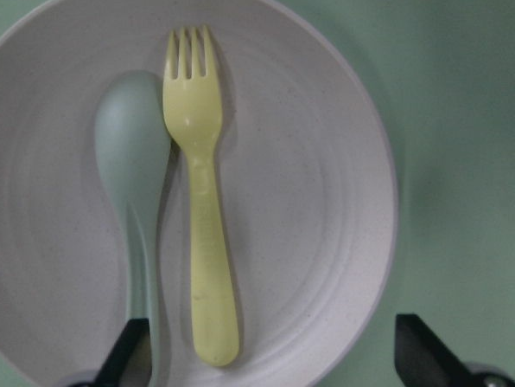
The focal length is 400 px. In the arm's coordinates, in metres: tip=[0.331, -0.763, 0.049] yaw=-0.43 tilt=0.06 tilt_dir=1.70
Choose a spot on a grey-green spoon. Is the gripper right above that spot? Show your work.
Grey-green spoon: pixel (131, 138)
Going straight down, the gripper lands at: (267, 294)
Gap right in the picture ≈ -0.057 m
Gap up in the picture ≈ 0.077 m
Picture right, in the arm's axes = (cos(yaw), sin(yaw)) = (cos(-0.43), sin(-0.43)) = (0.909, -0.417)
Picture up, in the arm's axes = (-sin(yaw), cos(yaw)) = (0.417, 0.909)
Move = gap right × picture right + gap up × picture up = -0.057 × (0.909, -0.417) + 0.077 × (0.417, 0.909) = (-0.020, 0.094) m
New position = tip + move = (0.331, -0.763) + (-0.020, 0.094) = (0.311, -0.669) m
Length of the move = √((-0.020)² + 0.094²) = 0.096 m
Lined up (within 0.02 m)? 0.096 ≥ 0.02, so no
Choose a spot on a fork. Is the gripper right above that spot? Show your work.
Fork: pixel (193, 113)
Going straight down, the gripper lands at: (267, 294)
Gap right in the picture ≈ -0.031 m
Gap up in the picture ≈ 0.086 m
Picture right, in the arm's axes = (cos(yaw), sin(yaw)) = (cos(-0.43), sin(-0.43)) = (0.909, -0.417)
Picture up, in the arm's axes = (-sin(yaw), cos(yaw)) = (0.417, 0.909)
Move = gap right × picture right + gap up × picture up = -0.031 × (0.909, -0.417) + 0.086 × (0.417, 0.909) = (0.008, 0.091) m
New position = tip + move = (0.331, -0.763) + (0.008, 0.091) = (0.339, -0.672) m
Length of the move = √(0.008² + 0.091²) = 0.091 m
Lined up (within 0.02 m)? 0.091 ≥ 0.02, so no
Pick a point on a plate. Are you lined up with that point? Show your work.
Plate: pixel (306, 170)
Going straight down, the gripper lands at: (267, 294)
Gap right in the picture ≈ 0.019 m
Gap up in the picture ≈ 0.061 m
Picture right, in the arm's axes = (cos(yaw), sin(yaw)) = (cos(-0.43), sin(-0.43)) = (0.909, -0.417)
Picture up, in the arm's axes = (-sin(yaw), cos(yaw)) = (0.417, 0.909)
Move = gap right × picture right + gap up × picture up = 0.019 × (0.909, -0.417) + 0.061 × (0.417, 0.909) = (0.043, 0.048) m
New position = tip + move = (0.331, -0.763) + (0.043, 0.048) = (0.374, -0.715) m
Length of the move = √(0.043² + 0.048²) = 0.064 m
Lined up (within 0.02 m)? 0.064 ≥ 0.02, so no
